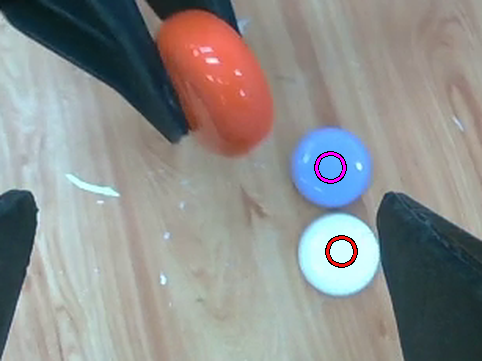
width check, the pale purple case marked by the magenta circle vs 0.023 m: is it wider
yes
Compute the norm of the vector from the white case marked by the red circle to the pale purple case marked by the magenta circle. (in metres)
About 0.051 m.
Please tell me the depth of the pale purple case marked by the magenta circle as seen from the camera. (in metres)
Its depth is about 0.373 m.
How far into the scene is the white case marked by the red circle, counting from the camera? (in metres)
It's roughly 0.367 m from the lens.
